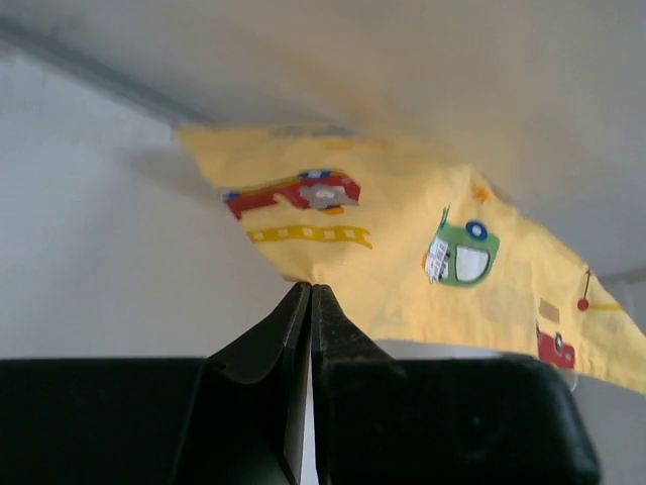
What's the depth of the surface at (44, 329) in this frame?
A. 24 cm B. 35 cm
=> B
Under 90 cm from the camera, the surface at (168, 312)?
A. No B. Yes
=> B
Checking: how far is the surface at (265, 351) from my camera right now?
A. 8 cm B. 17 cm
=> A
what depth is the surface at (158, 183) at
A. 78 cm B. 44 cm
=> B
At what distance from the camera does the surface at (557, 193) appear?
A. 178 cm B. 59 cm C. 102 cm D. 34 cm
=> B
